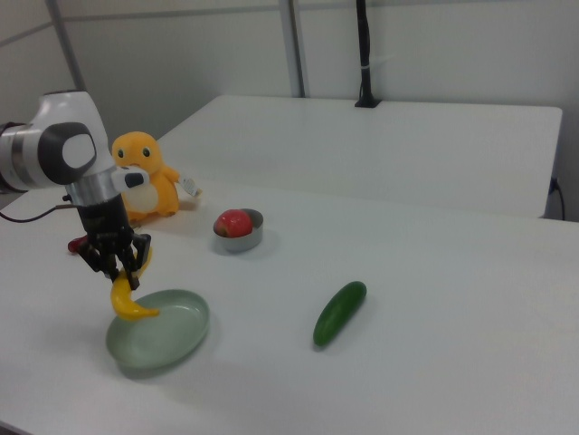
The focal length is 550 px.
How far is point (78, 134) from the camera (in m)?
0.814
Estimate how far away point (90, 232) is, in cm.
92.7
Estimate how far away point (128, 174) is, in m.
0.928
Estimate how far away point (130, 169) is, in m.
0.946
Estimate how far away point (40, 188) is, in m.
0.812
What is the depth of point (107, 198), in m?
0.918
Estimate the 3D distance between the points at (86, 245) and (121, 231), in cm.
8.3
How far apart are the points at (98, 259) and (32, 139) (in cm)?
29.3
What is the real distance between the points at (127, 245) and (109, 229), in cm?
4.6
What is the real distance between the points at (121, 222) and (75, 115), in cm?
19.5
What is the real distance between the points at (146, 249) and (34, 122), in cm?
28.2
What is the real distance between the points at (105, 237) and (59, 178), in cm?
18.8
